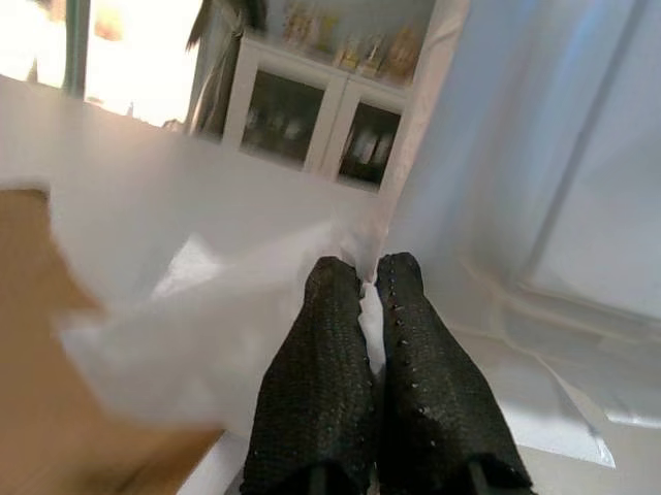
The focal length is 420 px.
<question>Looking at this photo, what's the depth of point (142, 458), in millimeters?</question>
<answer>~157 mm</answer>
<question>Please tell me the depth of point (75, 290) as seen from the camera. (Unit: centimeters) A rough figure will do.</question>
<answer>~23 cm</answer>
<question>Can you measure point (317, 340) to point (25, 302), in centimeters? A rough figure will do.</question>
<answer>~20 cm</answer>
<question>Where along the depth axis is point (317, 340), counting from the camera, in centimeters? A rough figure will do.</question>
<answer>~6 cm</answer>
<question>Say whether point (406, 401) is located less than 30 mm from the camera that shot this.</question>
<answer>no</answer>
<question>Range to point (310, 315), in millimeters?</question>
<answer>~68 mm</answer>
